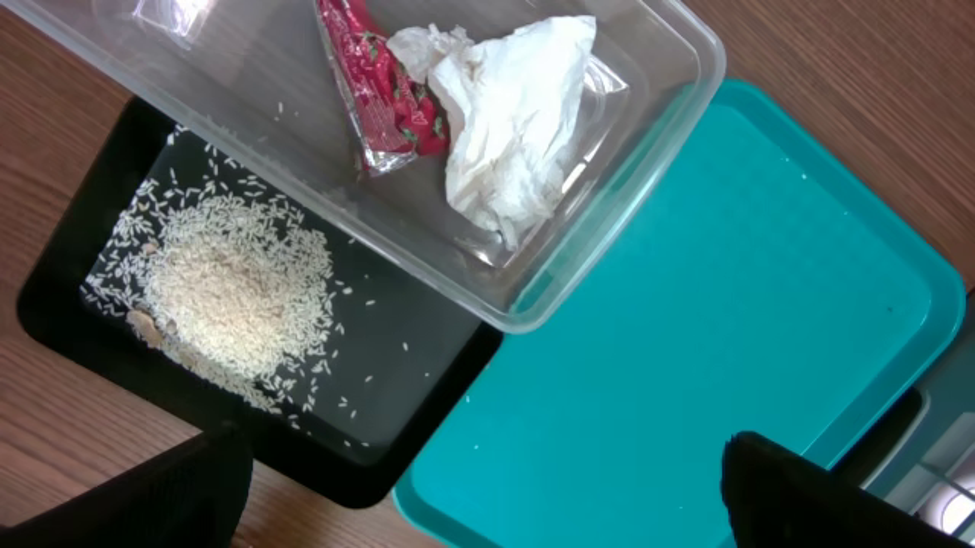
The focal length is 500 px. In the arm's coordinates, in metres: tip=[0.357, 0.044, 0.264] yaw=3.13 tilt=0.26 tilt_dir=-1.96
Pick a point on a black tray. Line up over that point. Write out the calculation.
Black tray: pixel (354, 477)
Going straight down, the gripper lands at: (451, 244)
Gap right in the image ≈ -0.076 m
Gap up in the image ≈ -0.184 m
Image right, in the arm's axes = (cos(yaw), sin(yaw)) = (cos(3.13), sin(3.13)) = (-1.000, 0.012)
Image up, in the arm's axes = (-sin(yaw), cos(yaw)) = (-0.012, -1.000)
Move = gap right * image right + gap up * image up = -0.076 * (-1.000, 0.012) + (-0.184) * (-0.012, -1.000) = (0.078, 0.183) m
New position = tip + move = (0.357, 0.044) + (0.078, 0.183) = (0.435, 0.227) m
Distance to move = sqrt(0.078^2 + 0.183^2) = 0.199 m
Already lined up (within 0.02 m)? 0.199 >= 0.02, so no
